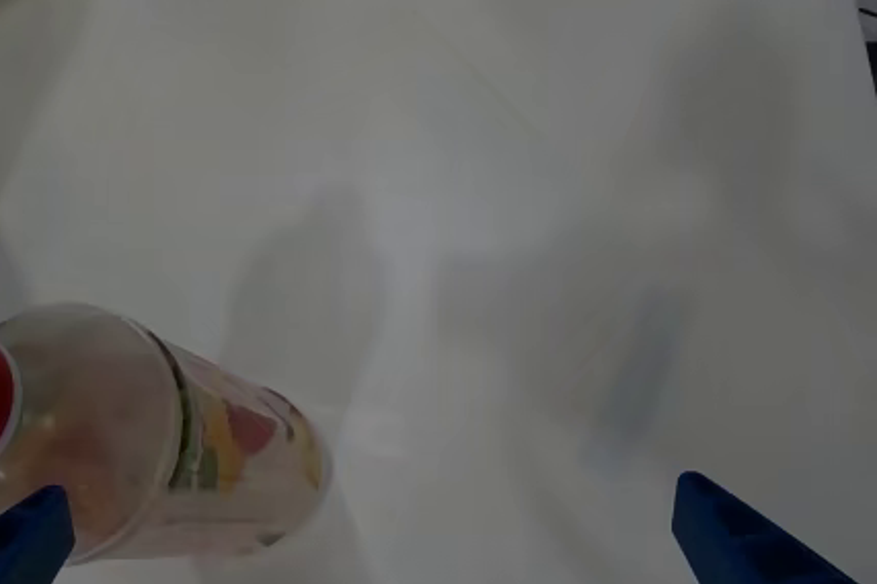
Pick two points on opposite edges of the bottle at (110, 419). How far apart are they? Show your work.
Real span ≈ 6.2 cm
Edges: (110, 313), (110, 558)
Apparent span = 558 − 313 = 245 px
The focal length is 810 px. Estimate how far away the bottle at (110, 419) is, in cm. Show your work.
Depth = focal length × real span ÷ apparent span = 810 × 6.2 ÷ 245 = 20.5 cm
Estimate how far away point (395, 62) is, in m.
0.39
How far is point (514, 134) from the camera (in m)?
0.37
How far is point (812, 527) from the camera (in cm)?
29.6
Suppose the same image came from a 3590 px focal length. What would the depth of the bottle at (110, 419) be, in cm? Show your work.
Depth = focal length × real span ÷ apparent span = 3590 × 6.2 ÷ 245 = 90.8 cm
